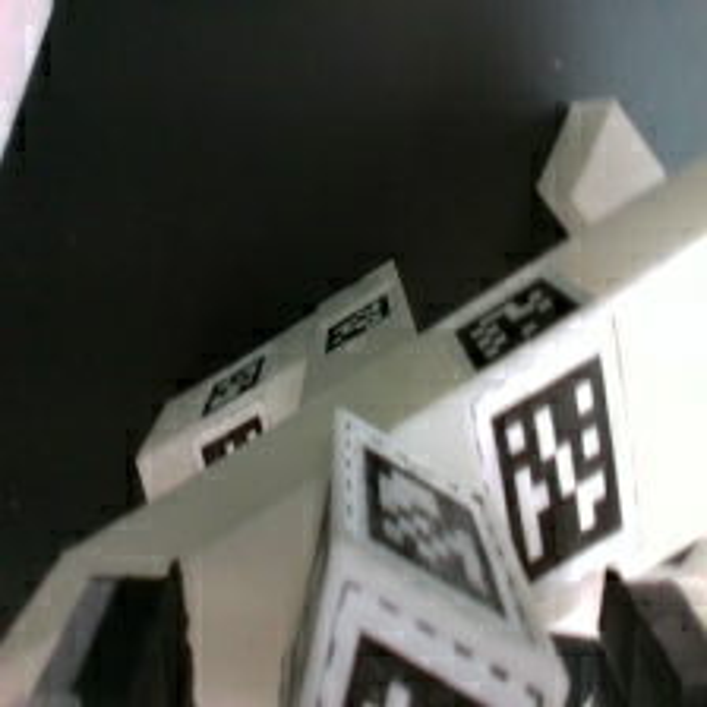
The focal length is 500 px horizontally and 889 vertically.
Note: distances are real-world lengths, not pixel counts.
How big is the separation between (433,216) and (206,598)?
0.116m

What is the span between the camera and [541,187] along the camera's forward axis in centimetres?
17.5

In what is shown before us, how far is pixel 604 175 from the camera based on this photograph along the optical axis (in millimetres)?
149

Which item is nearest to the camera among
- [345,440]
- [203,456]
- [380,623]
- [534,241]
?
[380,623]

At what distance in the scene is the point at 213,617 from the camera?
9.2 centimetres

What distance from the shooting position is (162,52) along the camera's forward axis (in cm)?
17.2

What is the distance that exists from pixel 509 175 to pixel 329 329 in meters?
0.077

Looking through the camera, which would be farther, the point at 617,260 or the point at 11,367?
the point at 11,367

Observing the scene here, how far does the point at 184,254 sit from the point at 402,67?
0.086 meters

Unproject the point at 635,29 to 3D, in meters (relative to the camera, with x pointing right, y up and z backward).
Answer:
(0.095, 0.062, -0.172)

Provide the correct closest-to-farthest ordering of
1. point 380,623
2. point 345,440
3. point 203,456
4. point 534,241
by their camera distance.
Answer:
point 380,623, point 345,440, point 203,456, point 534,241

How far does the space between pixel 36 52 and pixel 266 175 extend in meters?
0.081

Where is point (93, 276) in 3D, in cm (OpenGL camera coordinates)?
(-9.6, 1.5, -18.1)

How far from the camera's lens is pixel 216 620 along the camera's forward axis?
0.302 feet

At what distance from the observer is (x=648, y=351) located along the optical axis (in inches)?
3.82

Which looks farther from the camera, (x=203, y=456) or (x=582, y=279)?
(x=203, y=456)

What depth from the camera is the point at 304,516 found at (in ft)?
0.294

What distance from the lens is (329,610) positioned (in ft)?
0.207

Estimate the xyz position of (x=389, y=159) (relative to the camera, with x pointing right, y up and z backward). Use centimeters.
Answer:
(1.1, 3.8, -17.7)

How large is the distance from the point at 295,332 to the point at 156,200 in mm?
56

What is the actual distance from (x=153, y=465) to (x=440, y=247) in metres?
0.106

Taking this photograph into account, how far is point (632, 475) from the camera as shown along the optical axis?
0.099m

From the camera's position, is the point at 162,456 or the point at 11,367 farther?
the point at 11,367
